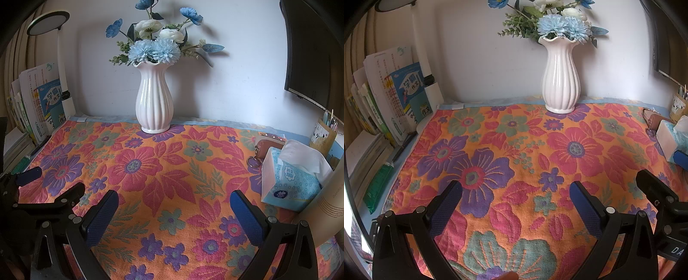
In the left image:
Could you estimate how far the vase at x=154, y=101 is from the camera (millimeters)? 260 millimeters.
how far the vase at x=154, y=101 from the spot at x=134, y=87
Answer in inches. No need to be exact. 7 inches.
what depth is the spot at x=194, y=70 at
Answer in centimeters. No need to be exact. 32 centimeters.
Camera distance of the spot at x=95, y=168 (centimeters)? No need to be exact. 22 centimeters.
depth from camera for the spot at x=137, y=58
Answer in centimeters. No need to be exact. 20 centimeters.
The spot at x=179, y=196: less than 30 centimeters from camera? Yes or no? Yes.
